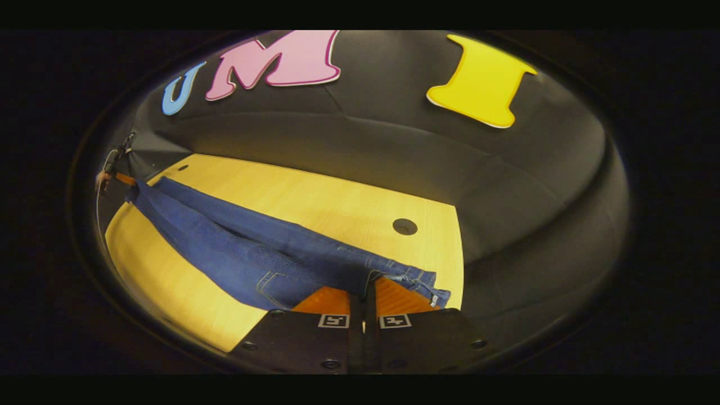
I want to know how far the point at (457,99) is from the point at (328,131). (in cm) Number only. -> 23.3
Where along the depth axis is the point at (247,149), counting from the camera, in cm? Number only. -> 39.4
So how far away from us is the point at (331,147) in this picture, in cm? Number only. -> 34.0
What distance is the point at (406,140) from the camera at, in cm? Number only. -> 28.3
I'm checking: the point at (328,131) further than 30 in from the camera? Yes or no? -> no
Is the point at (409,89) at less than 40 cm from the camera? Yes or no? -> yes
